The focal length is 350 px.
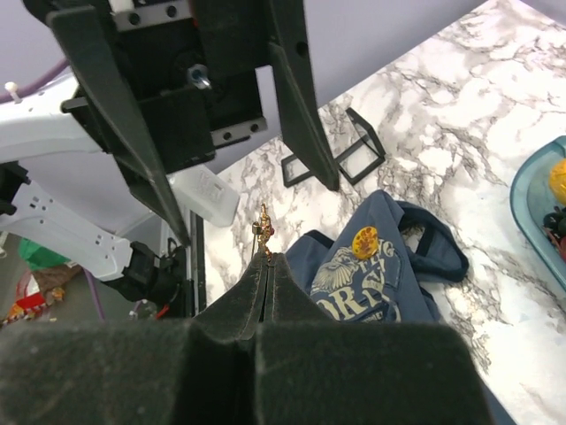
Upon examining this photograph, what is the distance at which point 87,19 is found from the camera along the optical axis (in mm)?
155

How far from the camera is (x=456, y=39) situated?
0.613m

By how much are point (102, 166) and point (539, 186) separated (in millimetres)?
811

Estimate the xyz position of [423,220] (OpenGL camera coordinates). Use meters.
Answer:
(0.184, -0.008, -0.462)

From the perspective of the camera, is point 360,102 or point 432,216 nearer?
point 432,216

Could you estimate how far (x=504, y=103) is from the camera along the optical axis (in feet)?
1.646

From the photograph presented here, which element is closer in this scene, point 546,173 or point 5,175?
point 546,173

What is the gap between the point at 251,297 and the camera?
94 millimetres

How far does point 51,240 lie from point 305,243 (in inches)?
14.23

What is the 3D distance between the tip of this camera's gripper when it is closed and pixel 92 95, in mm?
116

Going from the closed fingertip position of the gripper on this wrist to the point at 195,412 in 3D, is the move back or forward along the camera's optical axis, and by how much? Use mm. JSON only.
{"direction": "back", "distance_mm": 109}

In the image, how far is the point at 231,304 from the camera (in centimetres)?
9.0

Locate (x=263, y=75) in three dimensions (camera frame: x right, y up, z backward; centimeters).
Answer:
(-4.4, 27.5, -68.7)

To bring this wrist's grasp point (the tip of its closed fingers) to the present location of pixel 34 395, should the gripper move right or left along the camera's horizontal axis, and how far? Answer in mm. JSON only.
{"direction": "left", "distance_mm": 16}

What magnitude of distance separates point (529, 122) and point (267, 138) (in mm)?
491

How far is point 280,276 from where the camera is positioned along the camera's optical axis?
0.111 meters

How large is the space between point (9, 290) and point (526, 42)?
1.501 meters

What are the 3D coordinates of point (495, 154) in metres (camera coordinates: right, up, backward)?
(0.289, 0.082, -0.472)

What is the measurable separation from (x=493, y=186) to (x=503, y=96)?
15.7 centimetres

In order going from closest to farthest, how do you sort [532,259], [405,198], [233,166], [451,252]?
[532,259], [451,252], [405,198], [233,166]

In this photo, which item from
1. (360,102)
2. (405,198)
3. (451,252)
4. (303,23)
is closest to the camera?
(303,23)

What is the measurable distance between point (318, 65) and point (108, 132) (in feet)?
1.923

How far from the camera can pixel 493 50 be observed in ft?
1.831

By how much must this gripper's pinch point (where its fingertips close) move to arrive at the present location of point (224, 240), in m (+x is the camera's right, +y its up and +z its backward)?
(-0.115, -0.032, -0.539)

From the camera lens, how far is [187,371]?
37 mm

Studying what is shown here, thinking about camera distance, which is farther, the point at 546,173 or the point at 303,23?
the point at 546,173

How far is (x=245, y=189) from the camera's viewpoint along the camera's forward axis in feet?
2.390
